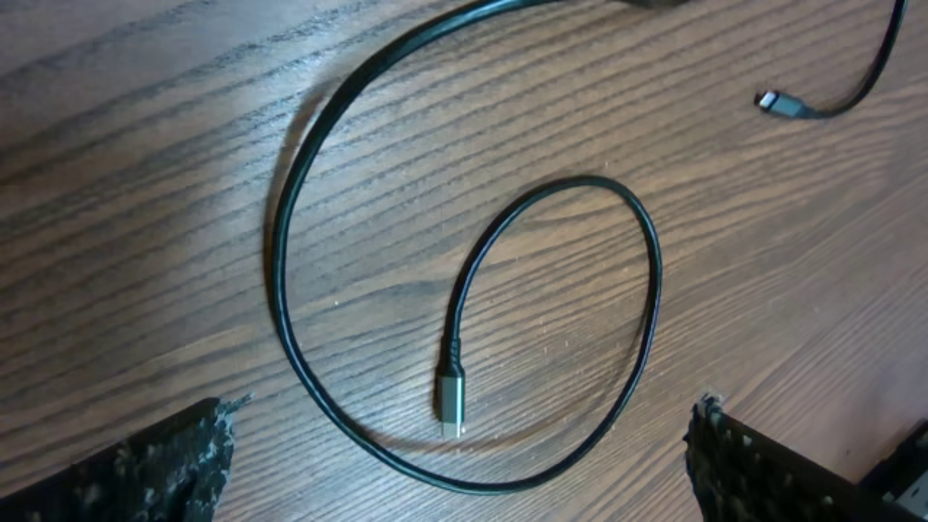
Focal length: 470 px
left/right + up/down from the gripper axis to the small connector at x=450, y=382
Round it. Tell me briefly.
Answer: Go 0.01 m to the left and 0.06 m down.
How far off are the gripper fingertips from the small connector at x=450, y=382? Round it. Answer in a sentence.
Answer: The distance separating the small connector at x=450, y=382 from the fingertips is 0.11 m.
